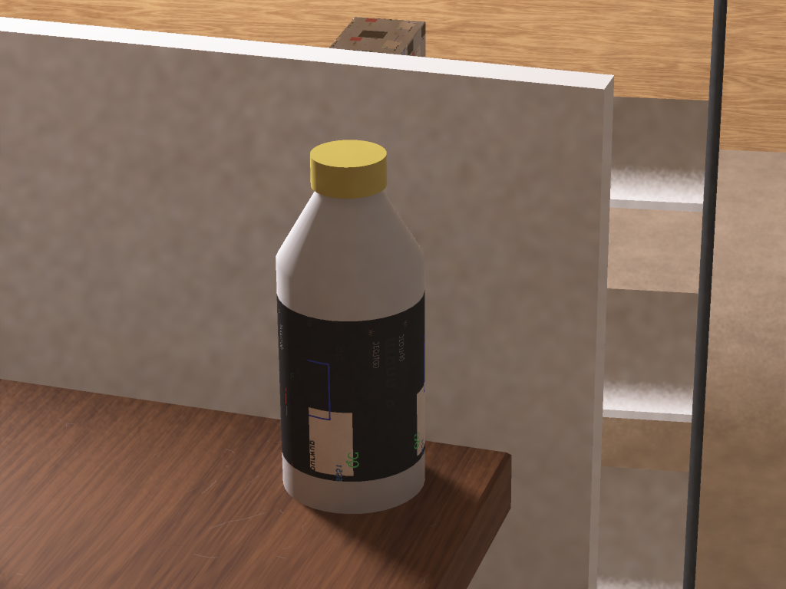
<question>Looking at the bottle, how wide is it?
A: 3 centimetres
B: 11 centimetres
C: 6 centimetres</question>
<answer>C</answer>
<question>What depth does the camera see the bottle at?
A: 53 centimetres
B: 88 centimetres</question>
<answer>B</answer>
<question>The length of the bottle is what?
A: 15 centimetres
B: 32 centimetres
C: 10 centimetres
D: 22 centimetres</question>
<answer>A</answer>
